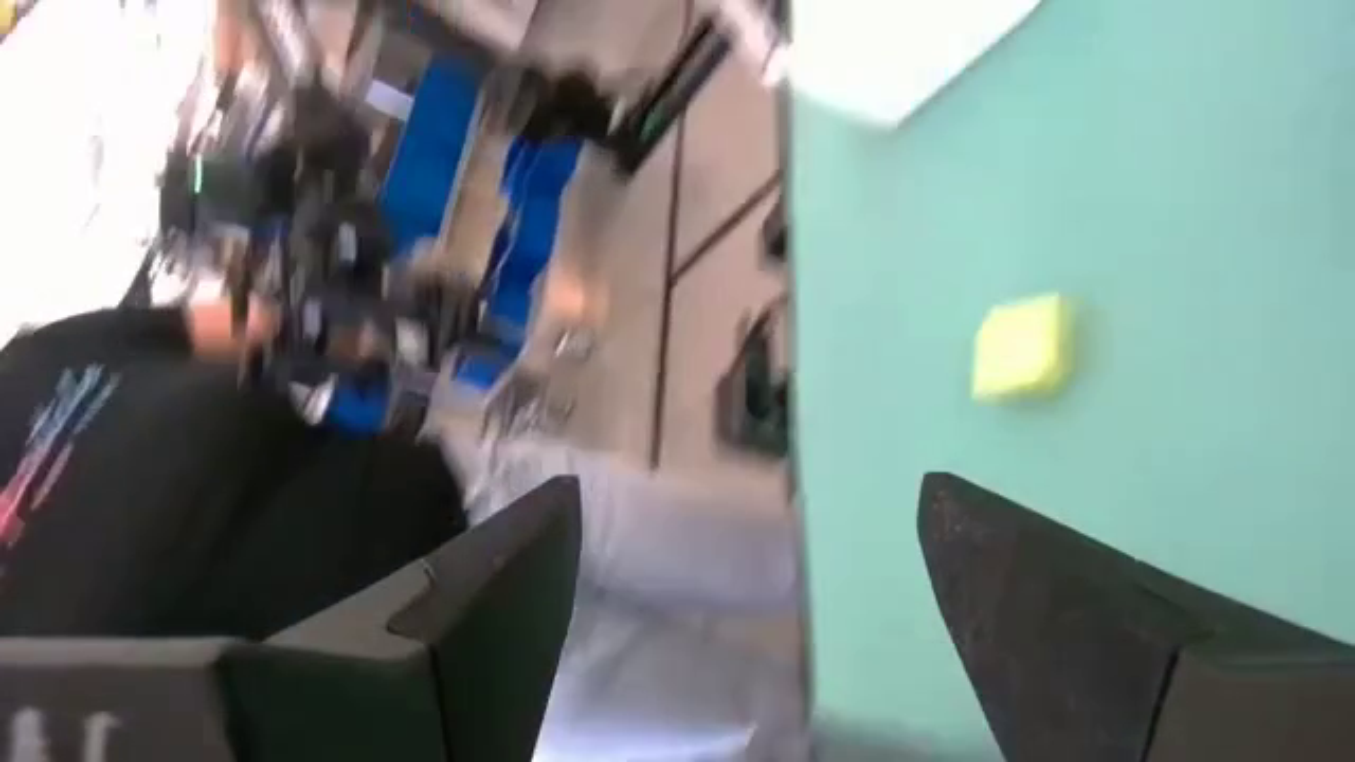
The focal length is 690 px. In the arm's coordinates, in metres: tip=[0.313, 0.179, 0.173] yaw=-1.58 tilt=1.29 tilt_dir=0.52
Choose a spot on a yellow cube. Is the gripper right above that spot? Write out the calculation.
Yellow cube: pixel (1021, 350)
Spot straight below the gripper: (1298, 646)
Gap right in the picture ≈ -0.032 m
Gap up in the picture ≈ 0.115 m
Picture right, in the arm's axes = (cos(yaw), sin(yaw)) = (cos(-1.58), sin(-1.58)) = (-0.009, -1.000)
Picture up, in the arm's axes = (-sin(yaw), cos(yaw)) = (1.000, -0.009)
Move = gap right × picture right + gap up × picture up = -0.032 × (-0.009, -1.000) + 0.115 × (1.000, -0.009) = (0.115, 0.031) m
Goal = tip + move = (0.313, 0.179) + (0.115, 0.031) = (0.428, 0.210) m
Length of the move = √(0.115² + 0.031²) = 0.119 m
Lined up (within 0.02 m)? 0.119 ≥ 0.02, so no
